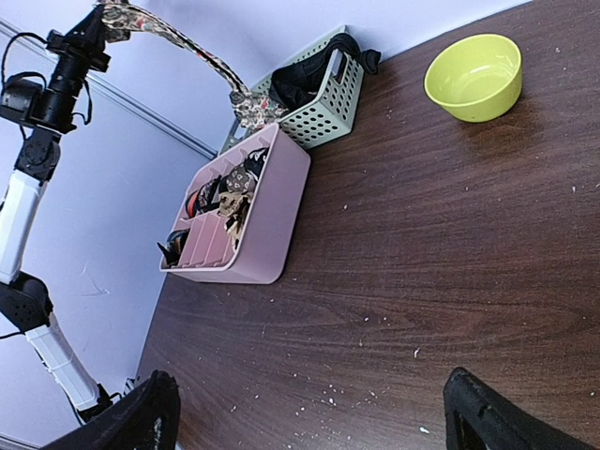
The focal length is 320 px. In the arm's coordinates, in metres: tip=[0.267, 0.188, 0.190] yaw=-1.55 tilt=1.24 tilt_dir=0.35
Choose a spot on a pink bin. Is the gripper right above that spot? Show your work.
Pink bin: at (277, 216)
Spot straight below the gripper: (474, 402)
Gap right in the image ≈ -0.178 m
Gap up in the image ≈ 0.265 m
Image right, in the arm's axes = (cos(yaw), sin(yaw)) = (cos(-1.55), sin(-1.55)) = (0.021, -1.000)
Image up, in the arm's axes = (-sin(yaw), cos(yaw)) = (1.000, 0.021)
Move = gap right × image right + gap up × image up = -0.178 × (0.021, -1.000) + 0.265 × (1.000, 0.021) = (0.261, 0.184) m
New position = tip + move = (0.267, 0.188) + (0.261, 0.184) = (0.528, 0.372) m
Distance to move = √(0.261² + 0.184²) = 0.319 m
Lined up (within 0.02 m)? 0.319 ≥ 0.02, so no
